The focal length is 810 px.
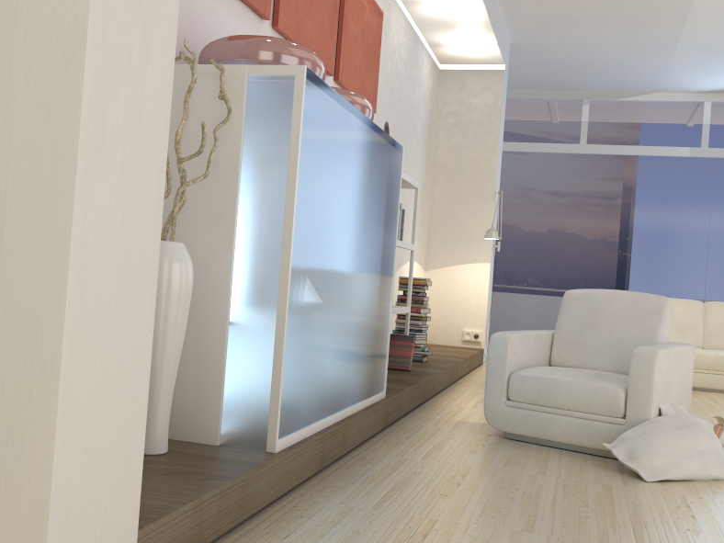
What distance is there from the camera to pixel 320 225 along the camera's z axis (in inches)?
127

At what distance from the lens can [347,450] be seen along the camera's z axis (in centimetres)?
373

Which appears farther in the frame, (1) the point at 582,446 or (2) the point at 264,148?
(1) the point at 582,446

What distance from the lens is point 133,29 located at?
179 centimetres

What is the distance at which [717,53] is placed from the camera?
895 centimetres

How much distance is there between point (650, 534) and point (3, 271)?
7.47 feet

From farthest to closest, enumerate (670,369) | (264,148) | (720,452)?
(670,369), (720,452), (264,148)

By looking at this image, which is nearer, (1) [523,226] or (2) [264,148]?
(2) [264,148]

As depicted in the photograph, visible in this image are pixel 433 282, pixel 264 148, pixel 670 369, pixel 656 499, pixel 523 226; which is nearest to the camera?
pixel 264 148

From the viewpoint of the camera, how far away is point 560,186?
1699 centimetres

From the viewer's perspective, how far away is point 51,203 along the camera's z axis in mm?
1643

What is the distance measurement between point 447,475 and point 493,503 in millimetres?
415

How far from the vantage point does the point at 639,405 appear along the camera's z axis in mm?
4011

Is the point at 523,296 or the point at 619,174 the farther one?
the point at 619,174

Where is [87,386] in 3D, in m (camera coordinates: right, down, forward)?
(-0.58, 0.24, 1.72)

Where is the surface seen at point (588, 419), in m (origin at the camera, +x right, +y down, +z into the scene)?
(1.16, 0.76, 4.17)

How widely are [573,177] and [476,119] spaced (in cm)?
890

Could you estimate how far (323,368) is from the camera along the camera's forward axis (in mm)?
3396

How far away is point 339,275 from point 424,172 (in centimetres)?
517

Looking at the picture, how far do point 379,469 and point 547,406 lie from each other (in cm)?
122

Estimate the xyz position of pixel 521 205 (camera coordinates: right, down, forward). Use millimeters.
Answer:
(3249, -1348, 16584)

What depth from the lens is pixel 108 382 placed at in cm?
179

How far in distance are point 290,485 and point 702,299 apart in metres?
8.94
